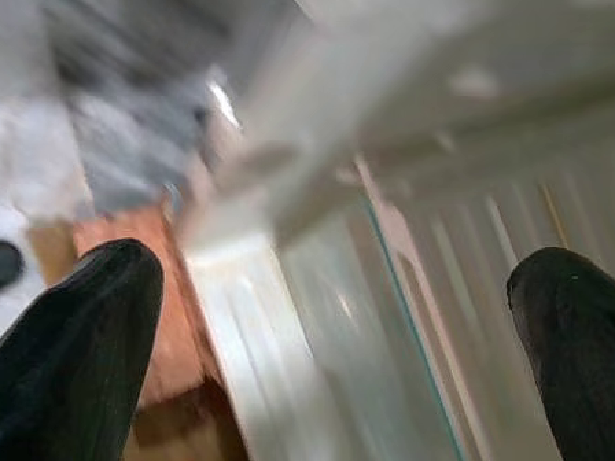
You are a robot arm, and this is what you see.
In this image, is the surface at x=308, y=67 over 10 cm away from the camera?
yes
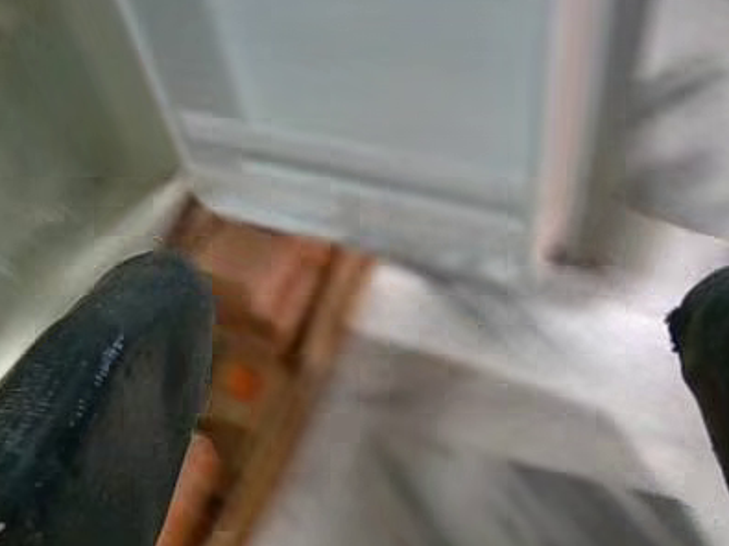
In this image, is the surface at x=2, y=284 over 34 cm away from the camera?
yes
